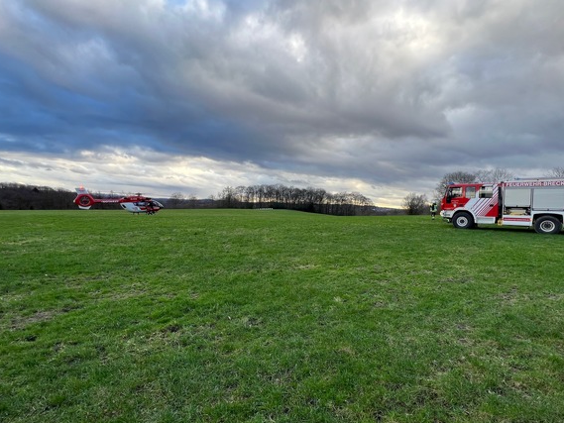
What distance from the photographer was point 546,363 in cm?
374

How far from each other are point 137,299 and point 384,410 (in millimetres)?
5140

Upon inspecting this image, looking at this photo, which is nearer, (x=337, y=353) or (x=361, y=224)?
(x=337, y=353)

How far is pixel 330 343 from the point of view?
4242mm

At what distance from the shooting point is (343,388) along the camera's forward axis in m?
3.19

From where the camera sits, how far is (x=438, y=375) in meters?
3.46

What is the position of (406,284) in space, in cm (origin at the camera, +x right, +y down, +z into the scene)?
(294, 175, 745)

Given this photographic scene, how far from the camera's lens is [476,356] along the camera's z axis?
393 cm

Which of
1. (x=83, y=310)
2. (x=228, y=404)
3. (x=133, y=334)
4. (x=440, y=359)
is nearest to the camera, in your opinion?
(x=228, y=404)

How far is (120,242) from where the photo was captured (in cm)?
1375

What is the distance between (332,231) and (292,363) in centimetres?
1600

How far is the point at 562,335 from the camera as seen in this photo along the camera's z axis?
4.55m

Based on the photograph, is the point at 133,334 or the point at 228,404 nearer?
the point at 228,404

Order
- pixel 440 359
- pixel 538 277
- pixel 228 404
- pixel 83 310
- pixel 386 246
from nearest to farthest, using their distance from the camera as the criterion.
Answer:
pixel 228 404, pixel 440 359, pixel 83 310, pixel 538 277, pixel 386 246

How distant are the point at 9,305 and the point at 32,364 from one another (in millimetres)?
3057

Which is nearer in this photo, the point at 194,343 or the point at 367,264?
the point at 194,343

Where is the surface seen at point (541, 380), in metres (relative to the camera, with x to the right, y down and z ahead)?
(2.76, 1.81, 3.35)

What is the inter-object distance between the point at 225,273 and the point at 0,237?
12680 mm

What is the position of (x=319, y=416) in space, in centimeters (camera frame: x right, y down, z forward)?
(33, 181, 275)

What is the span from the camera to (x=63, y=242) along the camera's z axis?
13.4 meters

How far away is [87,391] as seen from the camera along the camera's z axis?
10.2 feet

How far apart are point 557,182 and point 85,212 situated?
4379 cm

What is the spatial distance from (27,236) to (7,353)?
13.9 metres
